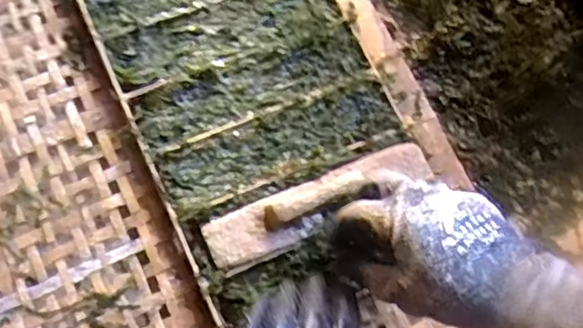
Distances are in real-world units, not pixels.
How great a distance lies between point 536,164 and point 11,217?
546 millimetres

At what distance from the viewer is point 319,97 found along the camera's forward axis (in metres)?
0.58

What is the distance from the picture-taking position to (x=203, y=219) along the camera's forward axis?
20.74 inches

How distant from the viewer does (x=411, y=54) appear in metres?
0.79

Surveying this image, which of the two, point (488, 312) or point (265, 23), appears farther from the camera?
point (265, 23)

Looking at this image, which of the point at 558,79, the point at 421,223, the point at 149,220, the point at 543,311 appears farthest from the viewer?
the point at 558,79

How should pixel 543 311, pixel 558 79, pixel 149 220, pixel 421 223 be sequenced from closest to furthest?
pixel 543 311 → pixel 421 223 → pixel 149 220 → pixel 558 79

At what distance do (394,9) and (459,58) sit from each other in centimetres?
13.1

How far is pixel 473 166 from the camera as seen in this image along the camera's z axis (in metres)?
0.71

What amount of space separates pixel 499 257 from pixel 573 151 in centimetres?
37.4

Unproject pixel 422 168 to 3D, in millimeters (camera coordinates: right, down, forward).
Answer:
(118, 4, 564)

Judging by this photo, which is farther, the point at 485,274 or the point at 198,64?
the point at 198,64

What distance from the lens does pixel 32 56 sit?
581 millimetres

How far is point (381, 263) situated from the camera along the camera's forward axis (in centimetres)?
42.8

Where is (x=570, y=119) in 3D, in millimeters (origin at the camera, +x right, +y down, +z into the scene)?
(318, -51, 710)

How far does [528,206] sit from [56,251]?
49.2 cm

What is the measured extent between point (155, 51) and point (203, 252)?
0.19m

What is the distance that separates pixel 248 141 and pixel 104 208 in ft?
0.46

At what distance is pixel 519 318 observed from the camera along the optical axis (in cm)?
37.0

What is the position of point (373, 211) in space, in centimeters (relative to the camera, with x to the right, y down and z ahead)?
(5.6, 3.3, 42.5)

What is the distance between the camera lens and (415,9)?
2.693ft

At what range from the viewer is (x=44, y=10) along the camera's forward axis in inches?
23.43

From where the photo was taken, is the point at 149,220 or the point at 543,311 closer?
the point at 543,311
